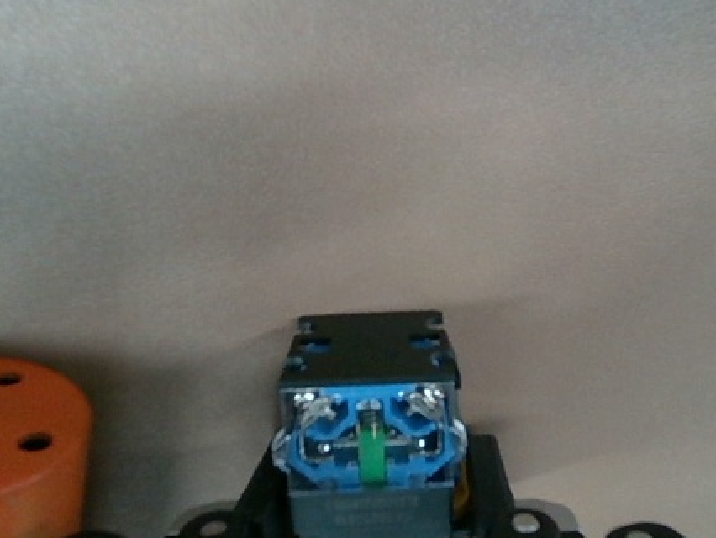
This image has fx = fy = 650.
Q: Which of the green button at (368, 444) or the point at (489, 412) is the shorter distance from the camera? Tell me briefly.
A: That would be the green button at (368, 444).
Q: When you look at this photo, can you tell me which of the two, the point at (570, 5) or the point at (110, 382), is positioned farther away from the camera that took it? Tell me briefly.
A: The point at (110, 382) is more distant.
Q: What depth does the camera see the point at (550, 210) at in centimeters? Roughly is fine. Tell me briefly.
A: It's roughly 14 cm from the lens.
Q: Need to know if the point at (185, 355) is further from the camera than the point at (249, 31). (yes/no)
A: yes
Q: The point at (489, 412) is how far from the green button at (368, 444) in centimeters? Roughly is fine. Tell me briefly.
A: 4 cm or so.
